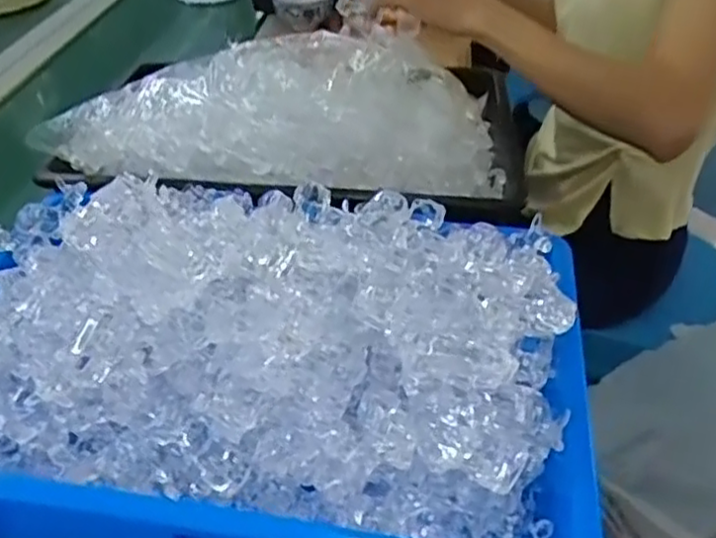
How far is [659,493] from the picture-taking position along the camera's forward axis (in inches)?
36.57

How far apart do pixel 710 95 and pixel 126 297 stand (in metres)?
0.678

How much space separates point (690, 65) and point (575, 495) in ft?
1.698

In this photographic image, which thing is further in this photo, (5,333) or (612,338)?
(612,338)

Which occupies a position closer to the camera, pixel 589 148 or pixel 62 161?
pixel 62 161

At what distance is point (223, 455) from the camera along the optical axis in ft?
1.315

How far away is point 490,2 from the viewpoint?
695mm

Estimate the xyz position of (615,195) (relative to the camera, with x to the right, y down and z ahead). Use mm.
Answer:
(323, -92, 864)

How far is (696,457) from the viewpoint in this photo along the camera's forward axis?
3.055 ft

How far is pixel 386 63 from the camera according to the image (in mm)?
607

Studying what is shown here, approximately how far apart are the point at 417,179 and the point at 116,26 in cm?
108.8

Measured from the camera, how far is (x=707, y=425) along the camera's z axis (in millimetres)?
945

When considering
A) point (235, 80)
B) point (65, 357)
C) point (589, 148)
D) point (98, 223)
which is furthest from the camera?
point (589, 148)

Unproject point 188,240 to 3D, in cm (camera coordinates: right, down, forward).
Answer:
(-10.6, -1.8, 42.9)

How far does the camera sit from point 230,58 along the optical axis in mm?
600

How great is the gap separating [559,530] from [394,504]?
88mm

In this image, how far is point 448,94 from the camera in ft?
2.010

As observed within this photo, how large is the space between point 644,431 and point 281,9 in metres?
0.853

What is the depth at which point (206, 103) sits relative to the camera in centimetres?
54.6

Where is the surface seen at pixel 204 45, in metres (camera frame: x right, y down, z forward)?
(-0.318, -0.462, 1.426)

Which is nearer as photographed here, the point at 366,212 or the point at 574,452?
the point at 574,452

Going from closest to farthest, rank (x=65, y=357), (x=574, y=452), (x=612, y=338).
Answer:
(x=574, y=452) → (x=65, y=357) → (x=612, y=338)

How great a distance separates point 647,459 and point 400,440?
655 millimetres
